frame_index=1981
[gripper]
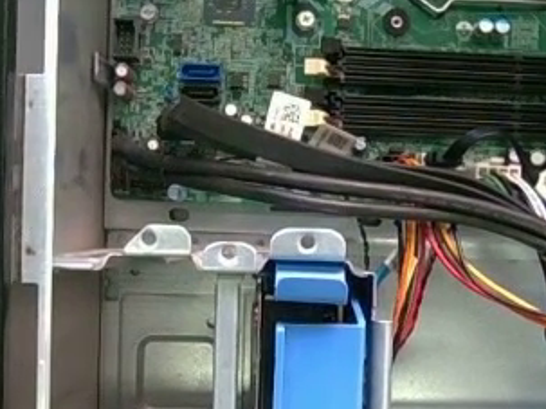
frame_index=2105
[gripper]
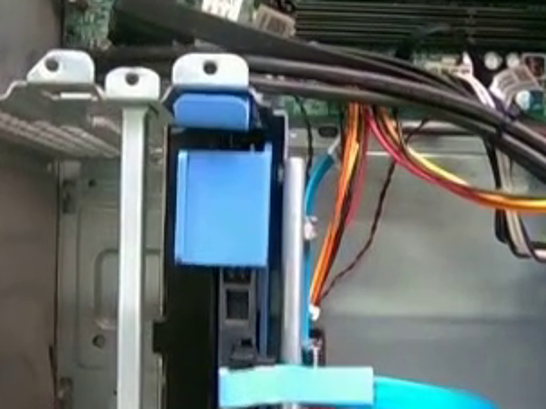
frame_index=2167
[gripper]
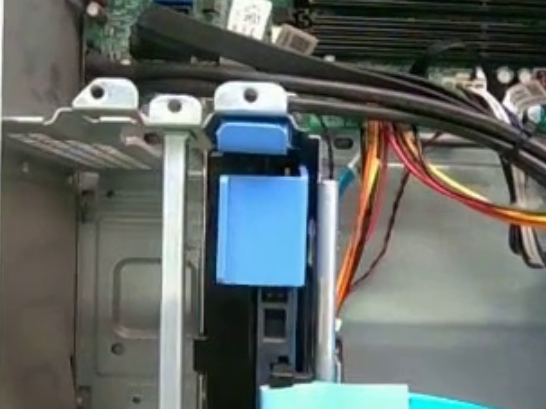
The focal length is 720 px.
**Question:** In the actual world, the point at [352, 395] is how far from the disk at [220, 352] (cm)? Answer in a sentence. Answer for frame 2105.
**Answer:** distance from the point at [352, 395] to the disk at [220, 352] is roughly 3.3 cm

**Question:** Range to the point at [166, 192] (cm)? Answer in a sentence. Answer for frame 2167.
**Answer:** The z-distance from the camera to the point at [166, 192] is 17.4 cm.

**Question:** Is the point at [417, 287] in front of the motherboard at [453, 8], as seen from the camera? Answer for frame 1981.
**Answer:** Yes.

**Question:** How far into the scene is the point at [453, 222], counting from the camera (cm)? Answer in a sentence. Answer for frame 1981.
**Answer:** Seen from the camera, the point at [453, 222] lies at a depth of 24.4 cm.

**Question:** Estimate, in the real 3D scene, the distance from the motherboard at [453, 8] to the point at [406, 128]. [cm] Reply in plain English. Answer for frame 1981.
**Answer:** Straight-line distance, the motherboard at [453, 8] to the point at [406, 128]: 5.9 cm.

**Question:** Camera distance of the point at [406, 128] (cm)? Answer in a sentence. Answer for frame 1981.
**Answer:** The z-distance from the camera to the point at [406, 128] is 29.8 cm.

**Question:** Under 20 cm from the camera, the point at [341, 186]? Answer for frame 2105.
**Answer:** No.

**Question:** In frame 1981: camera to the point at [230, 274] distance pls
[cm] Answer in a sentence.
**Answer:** From the lens, the point at [230, 274] is about 16.6 cm away.

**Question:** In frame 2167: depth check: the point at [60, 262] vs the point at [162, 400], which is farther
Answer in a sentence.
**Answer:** In terms of distance to the camera, between the point at [60, 262] and the point at [162, 400] the larger belongs to the point at [60, 262].

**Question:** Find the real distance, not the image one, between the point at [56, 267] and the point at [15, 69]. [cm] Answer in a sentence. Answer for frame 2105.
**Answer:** Between the point at [56, 267] and the point at [15, 69], the distance is 9.3 cm.

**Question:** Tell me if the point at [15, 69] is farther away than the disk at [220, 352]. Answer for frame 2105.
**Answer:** Yes.

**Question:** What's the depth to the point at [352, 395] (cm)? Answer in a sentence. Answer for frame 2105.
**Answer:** The z-distance from the camera to the point at [352, 395] is 15.5 cm.

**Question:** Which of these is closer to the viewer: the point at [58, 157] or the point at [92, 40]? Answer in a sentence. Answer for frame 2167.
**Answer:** Of the point at [92, 40] and the point at [58, 157], the one nearer the lens is the point at [58, 157].

